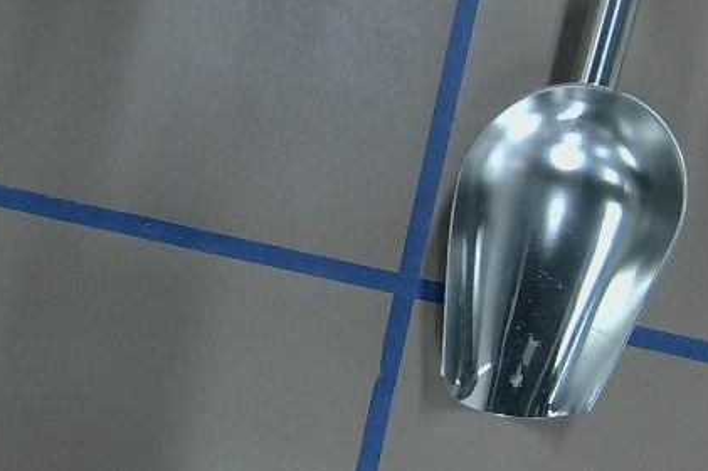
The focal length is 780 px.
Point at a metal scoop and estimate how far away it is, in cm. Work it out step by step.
Pixel: (572, 182)
Opposite edges: (498, 116), (684, 204)
Size in pixels = √((684 − 498)² + (204 − 116)²) = 206 px
Actual size ≈ 8.5 cm
Depth = focal length × actual size ÷ size in pixels = 780 × 8.5 ÷ 206 = 32.2 cm
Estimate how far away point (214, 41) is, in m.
0.362
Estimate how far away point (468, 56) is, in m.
0.366
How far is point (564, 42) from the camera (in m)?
0.368
